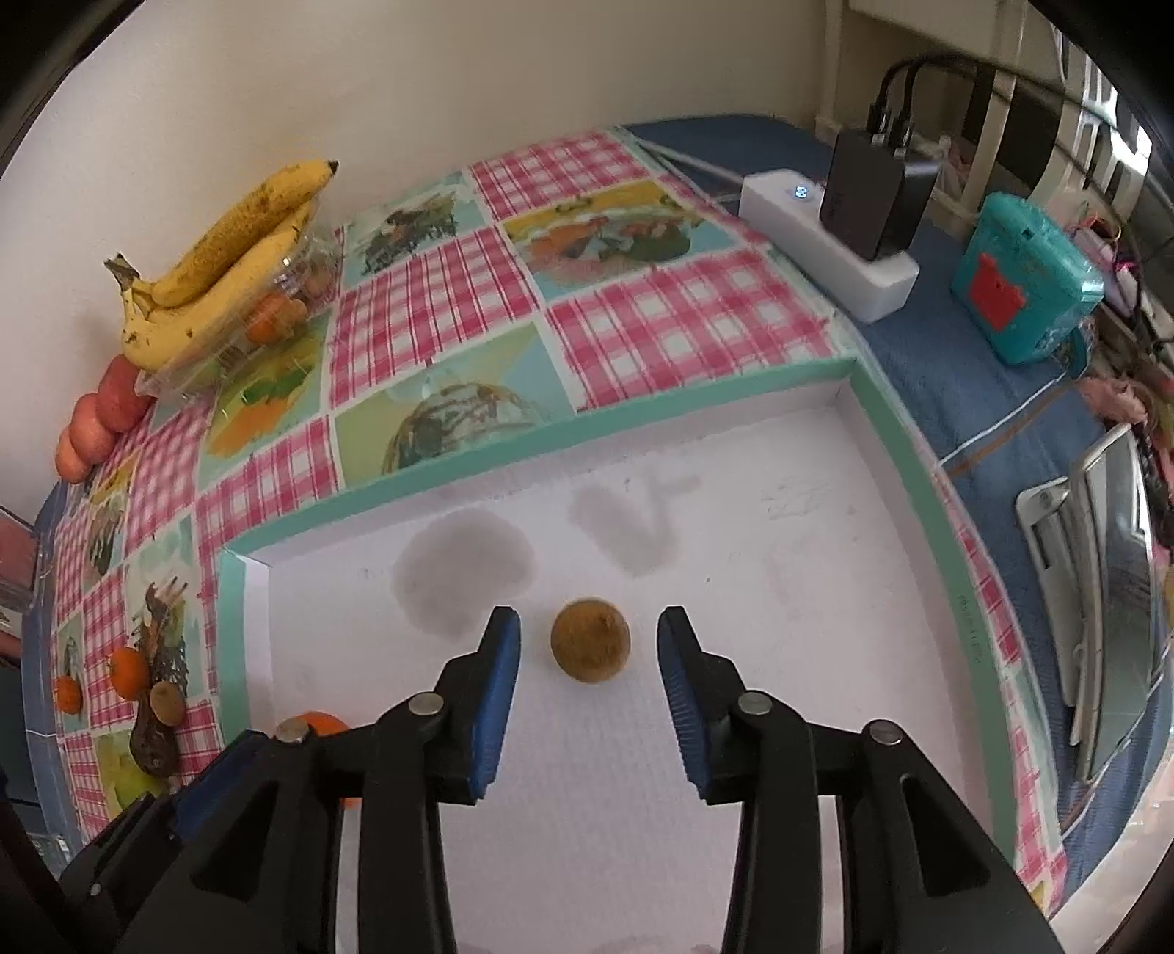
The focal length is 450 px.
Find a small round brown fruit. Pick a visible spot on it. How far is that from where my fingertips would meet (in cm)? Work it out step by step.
Where the fingertips would meet: at (588, 628), depth ≈ 12.9 cm
Small round brown fruit: at (590, 640), depth ≈ 13.4 cm
Forward = object depth - fingertip depth = 13.4 - 12.9 = 0.5 cm
Right of the fingertips ≈ 0.0 cm
Down from the fingertips ≈ 0.5 cm
Total distance = √(forward² + right² + down²) = √(0.5² + 0.0² + 0.5²) = 0.7 cm
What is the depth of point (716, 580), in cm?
15.7
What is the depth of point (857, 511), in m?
0.157
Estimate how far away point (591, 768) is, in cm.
13.7
